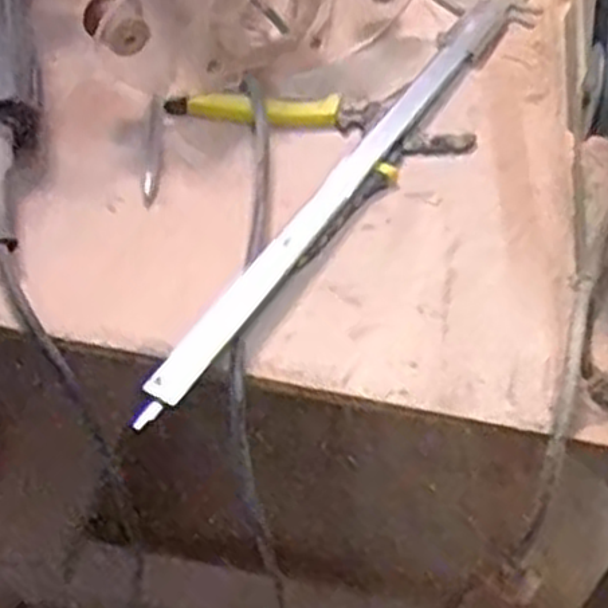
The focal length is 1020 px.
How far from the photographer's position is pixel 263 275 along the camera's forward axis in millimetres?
500

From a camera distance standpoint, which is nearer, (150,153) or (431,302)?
(431,302)

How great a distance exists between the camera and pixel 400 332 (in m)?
0.501

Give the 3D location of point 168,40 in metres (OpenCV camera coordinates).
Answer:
(-0.077, -0.150, 0.575)

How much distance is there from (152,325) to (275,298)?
0.066 metres

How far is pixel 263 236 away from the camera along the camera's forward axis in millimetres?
523

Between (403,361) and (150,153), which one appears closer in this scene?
(403,361)

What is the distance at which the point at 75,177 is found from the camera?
554mm

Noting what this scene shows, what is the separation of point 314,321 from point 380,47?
0.218 m

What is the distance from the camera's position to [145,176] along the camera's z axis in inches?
22.11

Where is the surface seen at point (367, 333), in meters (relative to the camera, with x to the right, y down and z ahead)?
(0.031, 0.014, 0.500)

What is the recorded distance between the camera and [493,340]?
0.503 m

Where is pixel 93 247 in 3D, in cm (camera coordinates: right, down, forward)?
(-11.0, -2.9, 53.2)

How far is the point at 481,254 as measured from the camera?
533 mm

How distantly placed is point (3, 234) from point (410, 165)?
0.726 feet

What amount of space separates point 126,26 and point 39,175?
93 mm

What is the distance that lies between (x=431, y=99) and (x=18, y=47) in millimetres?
233

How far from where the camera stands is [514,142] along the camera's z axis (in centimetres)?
58.0

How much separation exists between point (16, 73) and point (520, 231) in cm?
28.3

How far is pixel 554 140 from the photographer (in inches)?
22.83

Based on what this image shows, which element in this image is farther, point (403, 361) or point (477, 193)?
point (477, 193)
